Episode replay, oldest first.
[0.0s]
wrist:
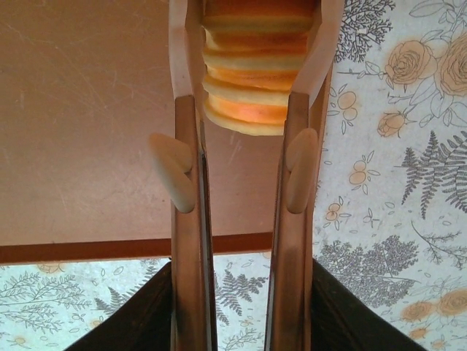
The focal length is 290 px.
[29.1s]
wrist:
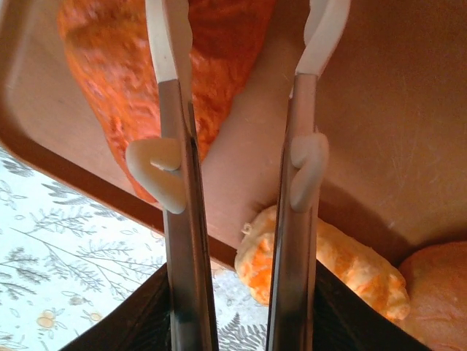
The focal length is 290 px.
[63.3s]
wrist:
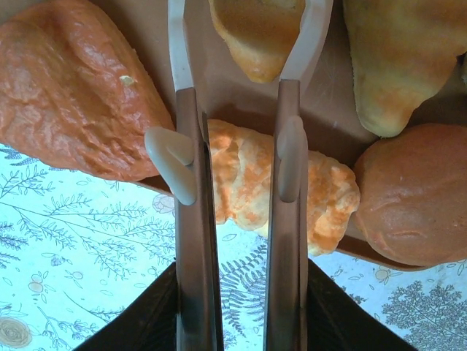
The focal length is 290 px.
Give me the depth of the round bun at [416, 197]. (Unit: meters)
About 0.154 m.
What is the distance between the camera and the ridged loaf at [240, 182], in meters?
About 0.153 m.
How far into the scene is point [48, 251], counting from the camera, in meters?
About 0.231 m.
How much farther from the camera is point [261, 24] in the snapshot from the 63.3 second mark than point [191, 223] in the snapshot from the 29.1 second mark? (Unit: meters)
0.057 m.
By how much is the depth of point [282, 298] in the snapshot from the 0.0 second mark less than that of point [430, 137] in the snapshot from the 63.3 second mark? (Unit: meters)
0.083 m.
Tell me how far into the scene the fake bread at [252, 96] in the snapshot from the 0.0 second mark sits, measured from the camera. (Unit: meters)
About 0.135 m.
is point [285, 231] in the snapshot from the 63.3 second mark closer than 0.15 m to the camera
Yes.
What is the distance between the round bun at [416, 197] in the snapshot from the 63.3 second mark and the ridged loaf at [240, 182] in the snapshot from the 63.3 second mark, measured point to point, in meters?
About 0.096 m.
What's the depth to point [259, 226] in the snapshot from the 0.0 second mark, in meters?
About 0.223 m.
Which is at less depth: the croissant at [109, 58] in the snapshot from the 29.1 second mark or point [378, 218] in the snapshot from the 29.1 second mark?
The croissant at [109, 58] in the snapshot from the 29.1 second mark.
